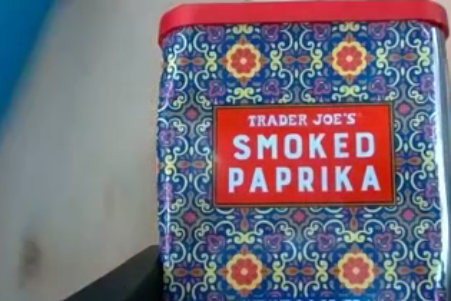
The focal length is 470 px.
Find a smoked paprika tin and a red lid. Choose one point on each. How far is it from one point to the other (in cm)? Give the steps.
Smoked paprika tin: pixel (304, 179), depth ≈ 9.1 cm
Red lid: pixel (304, 16), depth ≈ 9.4 cm
Difference across the image ≈ 3.3 cm
Depth difference = 9.4 - 9.1 = 0.3 cm
Straight-line distance = √(difference across the image² + depth difference²) = √(3.3² + 0.3²) = 3.3 cm
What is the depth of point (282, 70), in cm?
9.4
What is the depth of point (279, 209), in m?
0.09
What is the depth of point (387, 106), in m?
0.09
